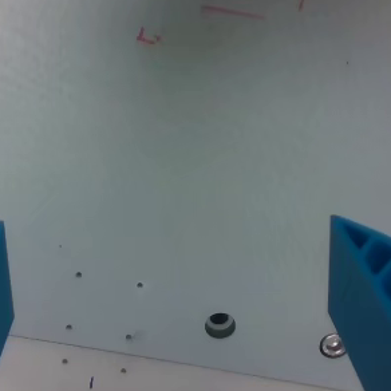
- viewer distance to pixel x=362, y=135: 44.7 centimeters.
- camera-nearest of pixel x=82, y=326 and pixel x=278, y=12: Pixel x=278, y=12.
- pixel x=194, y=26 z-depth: 41.8 centimeters.
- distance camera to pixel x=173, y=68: 42.7 centimeters.
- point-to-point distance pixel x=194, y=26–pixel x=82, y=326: 19.3 centimeters.
